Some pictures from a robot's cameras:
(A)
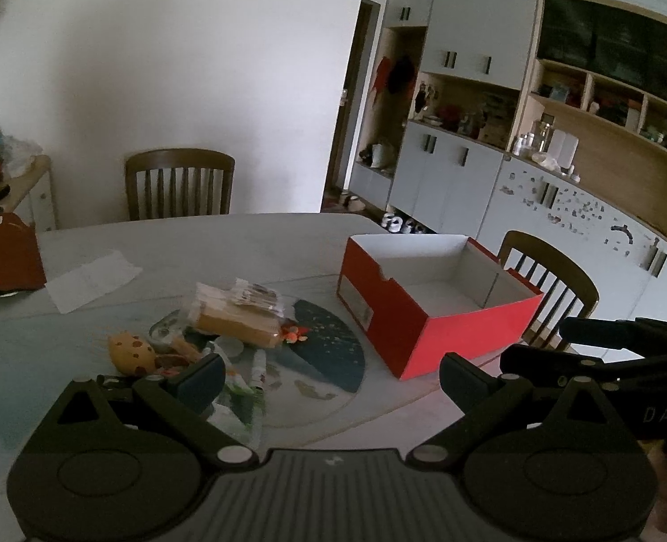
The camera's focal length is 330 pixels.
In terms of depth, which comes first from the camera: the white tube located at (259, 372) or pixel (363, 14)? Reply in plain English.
The white tube located at (259, 372), by the look of it.
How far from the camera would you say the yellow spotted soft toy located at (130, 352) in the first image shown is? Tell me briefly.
Maybe 30 cm.
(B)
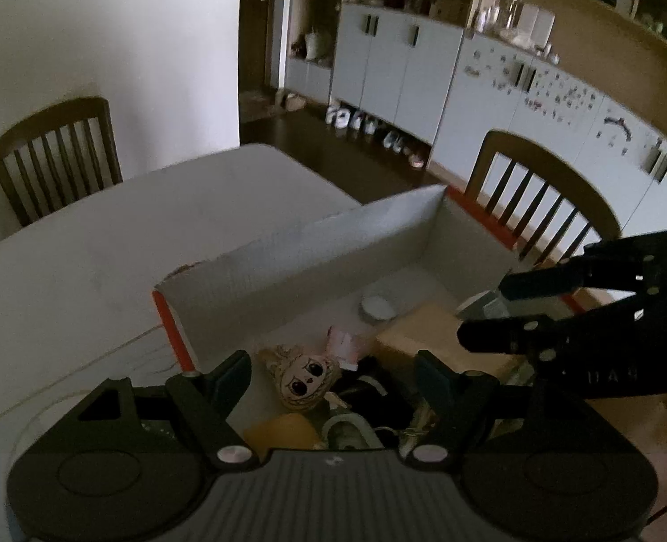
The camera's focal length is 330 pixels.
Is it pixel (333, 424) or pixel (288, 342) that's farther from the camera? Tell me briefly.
Farther: pixel (288, 342)
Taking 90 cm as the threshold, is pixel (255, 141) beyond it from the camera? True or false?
True.
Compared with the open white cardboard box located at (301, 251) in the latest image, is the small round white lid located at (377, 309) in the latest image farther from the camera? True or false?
True.
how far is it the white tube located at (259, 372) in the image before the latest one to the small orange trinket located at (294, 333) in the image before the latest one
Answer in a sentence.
I'd say 8 cm.
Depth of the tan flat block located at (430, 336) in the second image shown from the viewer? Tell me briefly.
Approximately 25 cm.
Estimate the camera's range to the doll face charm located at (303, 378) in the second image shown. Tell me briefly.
Looks like 22 cm.
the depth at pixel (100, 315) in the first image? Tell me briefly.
39 cm from the camera.
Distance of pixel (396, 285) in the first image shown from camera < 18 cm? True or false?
False.
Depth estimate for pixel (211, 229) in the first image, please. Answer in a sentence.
It's about 68 cm away.
